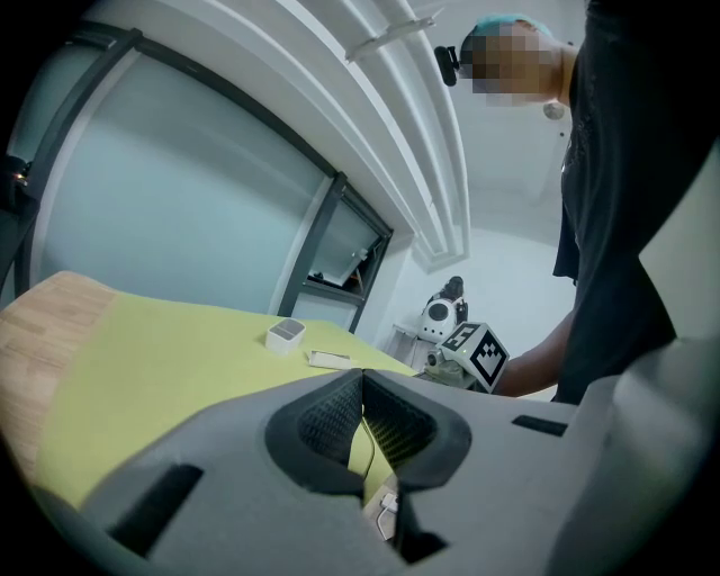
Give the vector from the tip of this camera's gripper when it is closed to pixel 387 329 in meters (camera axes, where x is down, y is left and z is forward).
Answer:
(0.453, -0.310, 1.833)

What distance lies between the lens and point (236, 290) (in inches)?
37.28

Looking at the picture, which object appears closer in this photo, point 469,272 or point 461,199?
point 461,199

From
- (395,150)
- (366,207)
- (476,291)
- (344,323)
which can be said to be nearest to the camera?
(395,150)

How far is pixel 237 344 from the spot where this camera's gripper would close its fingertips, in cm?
51.7

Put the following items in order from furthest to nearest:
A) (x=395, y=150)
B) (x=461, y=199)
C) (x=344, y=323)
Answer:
(x=344, y=323), (x=461, y=199), (x=395, y=150)

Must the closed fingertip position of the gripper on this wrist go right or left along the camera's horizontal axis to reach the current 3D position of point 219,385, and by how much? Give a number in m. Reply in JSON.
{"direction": "left", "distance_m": 0.303}

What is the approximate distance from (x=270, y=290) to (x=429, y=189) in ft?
4.84

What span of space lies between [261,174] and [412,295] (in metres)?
2.09

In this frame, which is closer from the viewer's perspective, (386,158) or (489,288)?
(386,158)

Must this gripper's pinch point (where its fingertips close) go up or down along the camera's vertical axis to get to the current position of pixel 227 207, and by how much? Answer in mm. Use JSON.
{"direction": "up", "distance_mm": 495}

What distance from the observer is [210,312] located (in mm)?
522

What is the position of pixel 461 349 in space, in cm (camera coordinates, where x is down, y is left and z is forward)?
(7.9, -12.6, 18.5)

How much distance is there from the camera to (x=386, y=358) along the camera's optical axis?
2.745ft

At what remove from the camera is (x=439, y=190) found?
1206 millimetres

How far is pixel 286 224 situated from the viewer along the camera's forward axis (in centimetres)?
107.1

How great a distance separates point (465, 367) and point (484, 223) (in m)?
2.86

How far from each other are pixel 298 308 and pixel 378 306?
0.83 meters

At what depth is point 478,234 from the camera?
219.6 centimetres

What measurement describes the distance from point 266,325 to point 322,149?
1.12m

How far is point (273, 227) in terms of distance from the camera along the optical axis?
1.01 metres

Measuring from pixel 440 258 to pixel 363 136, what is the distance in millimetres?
2040

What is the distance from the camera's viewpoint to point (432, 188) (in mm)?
1214

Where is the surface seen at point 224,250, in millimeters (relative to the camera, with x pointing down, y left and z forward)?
(-207, 789, 824)

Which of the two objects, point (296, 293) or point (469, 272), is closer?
point (296, 293)

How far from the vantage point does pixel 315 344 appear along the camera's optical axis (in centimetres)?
68.1

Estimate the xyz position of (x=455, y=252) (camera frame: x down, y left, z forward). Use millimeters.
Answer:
(-482, -1362, 2241)
